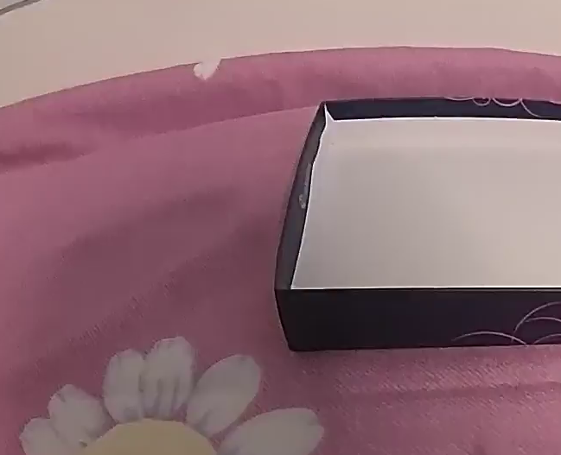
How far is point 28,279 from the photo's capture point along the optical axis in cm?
28.6

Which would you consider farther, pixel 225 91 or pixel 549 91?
pixel 225 91

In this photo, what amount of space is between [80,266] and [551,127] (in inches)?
11.86

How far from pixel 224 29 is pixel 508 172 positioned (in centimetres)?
25.8

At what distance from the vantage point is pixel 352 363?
197 mm

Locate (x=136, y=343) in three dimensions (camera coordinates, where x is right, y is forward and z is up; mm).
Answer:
(-65, 226, -48)

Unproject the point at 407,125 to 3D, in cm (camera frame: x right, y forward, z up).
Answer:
(7.9, 33.4, 6.8)

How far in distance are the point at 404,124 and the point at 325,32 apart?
12.5 centimetres

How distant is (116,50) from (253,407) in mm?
372

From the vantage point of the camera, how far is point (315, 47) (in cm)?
41.5

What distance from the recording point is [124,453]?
17.8 centimetres

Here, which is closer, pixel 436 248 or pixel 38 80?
pixel 436 248

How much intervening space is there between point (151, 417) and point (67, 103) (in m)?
0.36

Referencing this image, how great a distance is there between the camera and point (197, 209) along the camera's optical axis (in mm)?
303

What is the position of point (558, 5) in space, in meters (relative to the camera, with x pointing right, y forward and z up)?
(0.202, 0.351, 0.185)

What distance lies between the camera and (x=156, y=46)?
43.9 centimetres

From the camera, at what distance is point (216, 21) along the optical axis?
419 millimetres

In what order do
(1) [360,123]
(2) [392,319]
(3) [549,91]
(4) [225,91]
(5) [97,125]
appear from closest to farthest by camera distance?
(2) [392,319] < (1) [360,123] < (3) [549,91] < (4) [225,91] < (5) [97,125]

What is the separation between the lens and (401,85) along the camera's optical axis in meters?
0.39

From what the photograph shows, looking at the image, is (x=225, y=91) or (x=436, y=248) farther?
(x=225, y=91)

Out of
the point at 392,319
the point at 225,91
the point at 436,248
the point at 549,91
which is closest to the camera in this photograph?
the point at 392,319

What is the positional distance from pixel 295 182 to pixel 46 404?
15.3cm

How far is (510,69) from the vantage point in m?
0.37
